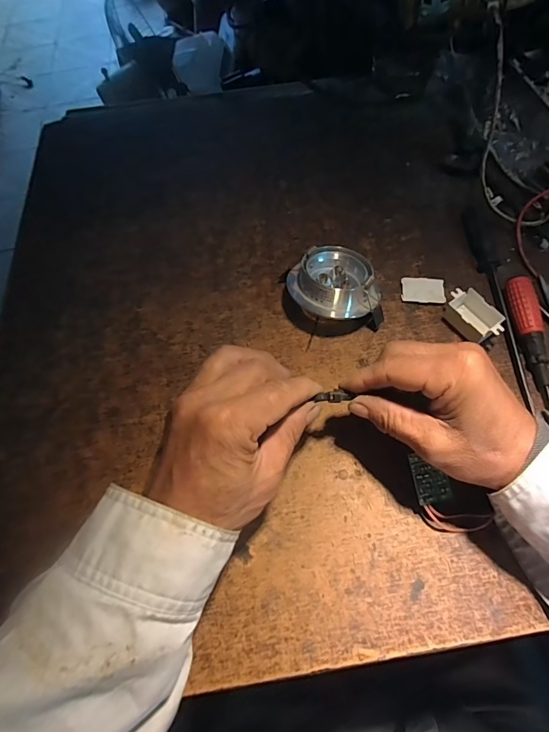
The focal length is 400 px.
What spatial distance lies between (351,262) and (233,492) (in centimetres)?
23.3

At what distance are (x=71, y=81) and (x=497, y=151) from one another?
2.610 meters

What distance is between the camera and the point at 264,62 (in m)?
1.735

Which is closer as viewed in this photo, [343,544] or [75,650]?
[75,650]

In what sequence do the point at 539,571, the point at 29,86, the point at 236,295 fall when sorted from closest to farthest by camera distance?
1. the point at 539,571
2. the point at 236,295
3. the point at 29,86

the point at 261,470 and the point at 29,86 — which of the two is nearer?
the point at 261,470

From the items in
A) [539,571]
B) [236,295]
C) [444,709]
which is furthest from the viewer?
[444,709]

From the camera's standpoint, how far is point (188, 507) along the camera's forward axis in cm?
23.1

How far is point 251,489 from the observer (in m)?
0.241

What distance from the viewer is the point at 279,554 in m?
0.285

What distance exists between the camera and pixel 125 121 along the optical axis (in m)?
0.517

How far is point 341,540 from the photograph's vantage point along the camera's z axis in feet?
0.933

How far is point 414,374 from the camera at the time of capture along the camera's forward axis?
0.236m

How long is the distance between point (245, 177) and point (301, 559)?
0.387 metres

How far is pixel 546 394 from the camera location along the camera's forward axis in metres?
0.306

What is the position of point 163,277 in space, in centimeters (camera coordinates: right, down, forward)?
(-10.4, -8.6, 40.5)

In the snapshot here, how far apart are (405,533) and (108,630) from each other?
19.0 centimetres

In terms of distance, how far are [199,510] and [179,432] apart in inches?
1.78

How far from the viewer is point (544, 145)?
416mm

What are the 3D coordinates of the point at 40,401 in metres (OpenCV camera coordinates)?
(-0.193, 0.030, 0.361)

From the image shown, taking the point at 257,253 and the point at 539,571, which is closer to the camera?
the point at 539,571

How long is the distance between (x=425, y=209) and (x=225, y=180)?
220 mm

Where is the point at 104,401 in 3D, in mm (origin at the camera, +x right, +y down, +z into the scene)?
(-138, 30, 354)
